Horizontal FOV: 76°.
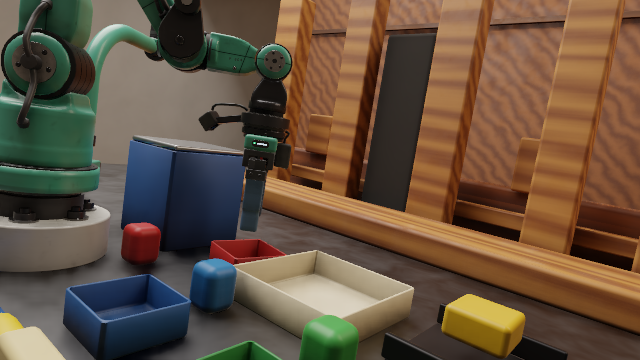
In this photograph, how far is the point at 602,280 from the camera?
528 mm

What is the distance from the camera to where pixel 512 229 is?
0.874m

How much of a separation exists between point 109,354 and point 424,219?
24.52 inches

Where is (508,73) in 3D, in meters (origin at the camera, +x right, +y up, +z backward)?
(0.654, 0.370, -1.421)

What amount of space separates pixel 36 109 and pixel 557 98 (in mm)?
793

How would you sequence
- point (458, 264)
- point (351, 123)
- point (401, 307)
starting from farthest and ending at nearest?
point (351, 123)
point (458, 264)
point (401, 307)

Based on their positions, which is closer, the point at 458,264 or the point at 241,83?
the point at 458,264

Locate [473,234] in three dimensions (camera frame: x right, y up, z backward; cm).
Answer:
(26.8, -9.5, -71.6)

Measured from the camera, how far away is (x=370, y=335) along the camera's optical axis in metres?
0.377

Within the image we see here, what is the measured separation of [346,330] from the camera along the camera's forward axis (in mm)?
288

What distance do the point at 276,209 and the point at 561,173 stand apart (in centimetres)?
54.9

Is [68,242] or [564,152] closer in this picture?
[68,242]

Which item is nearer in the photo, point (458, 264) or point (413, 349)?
point (413, 349)

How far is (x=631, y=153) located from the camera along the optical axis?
1.202 meters

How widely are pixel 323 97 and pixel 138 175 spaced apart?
145.8 centimetres

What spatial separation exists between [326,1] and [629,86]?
1281mm

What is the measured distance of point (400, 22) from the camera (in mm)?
1690

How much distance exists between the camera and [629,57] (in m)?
1.209

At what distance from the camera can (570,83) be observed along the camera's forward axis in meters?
0.732

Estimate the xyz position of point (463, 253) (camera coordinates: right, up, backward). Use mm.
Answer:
(216, -111, -617)

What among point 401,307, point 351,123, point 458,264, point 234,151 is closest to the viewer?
point 401,307

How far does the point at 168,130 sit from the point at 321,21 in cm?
125.1

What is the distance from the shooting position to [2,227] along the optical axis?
38.8 centimetres
